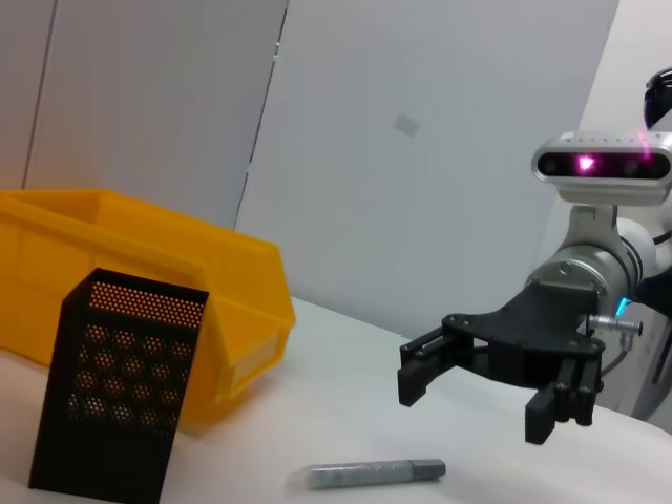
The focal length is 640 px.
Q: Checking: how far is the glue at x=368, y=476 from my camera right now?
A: From where the picture was taken, the glue at x=368, y=476 is about 44.8 centimetres away.
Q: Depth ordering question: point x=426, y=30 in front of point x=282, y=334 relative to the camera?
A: No
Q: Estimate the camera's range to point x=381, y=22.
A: Along the camera's viewing axis, point x=381, y=22 is 82.0 centimetres out.
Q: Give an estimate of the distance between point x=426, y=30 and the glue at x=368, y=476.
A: distance from point x=426, y=30 to the glue at x=368, y=476 is roughly 57.5 centimetres
